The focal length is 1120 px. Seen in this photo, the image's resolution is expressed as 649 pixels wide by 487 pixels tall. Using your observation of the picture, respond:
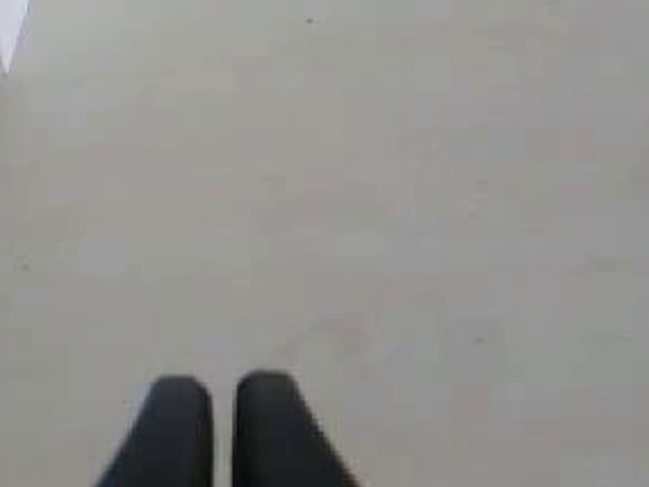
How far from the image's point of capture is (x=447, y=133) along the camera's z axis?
41.4 centimetres

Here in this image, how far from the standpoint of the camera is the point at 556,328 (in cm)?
34.1

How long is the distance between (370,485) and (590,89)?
7.51 inches

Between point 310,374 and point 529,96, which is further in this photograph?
point 529,96

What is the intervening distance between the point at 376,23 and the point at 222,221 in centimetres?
13.2

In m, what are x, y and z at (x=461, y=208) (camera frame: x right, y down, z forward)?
(0.046, -0.012, 0.384)

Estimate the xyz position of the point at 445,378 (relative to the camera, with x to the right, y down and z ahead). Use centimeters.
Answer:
(3.4, 3.9, 33.1)

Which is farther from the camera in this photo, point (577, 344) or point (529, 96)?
point (529, 96)

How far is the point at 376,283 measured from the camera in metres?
0.361

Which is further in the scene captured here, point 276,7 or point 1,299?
point 276,7

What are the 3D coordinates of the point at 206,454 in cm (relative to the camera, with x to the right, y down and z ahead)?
(-1.1, 1.9, 10.2)

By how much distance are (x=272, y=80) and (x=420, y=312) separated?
0.461ft

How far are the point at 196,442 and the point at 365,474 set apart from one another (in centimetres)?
21.5

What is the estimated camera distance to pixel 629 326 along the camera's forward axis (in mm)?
340

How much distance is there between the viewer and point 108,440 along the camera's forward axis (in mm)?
325

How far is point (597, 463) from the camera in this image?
0.307 meters

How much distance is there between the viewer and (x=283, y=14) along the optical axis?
1.594 ft

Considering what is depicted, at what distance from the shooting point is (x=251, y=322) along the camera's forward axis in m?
0.354

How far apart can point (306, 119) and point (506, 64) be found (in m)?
0.082

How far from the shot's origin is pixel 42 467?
1.051 ft
